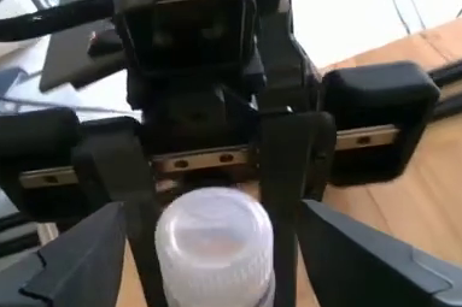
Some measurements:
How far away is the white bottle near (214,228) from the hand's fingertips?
1.0 cm
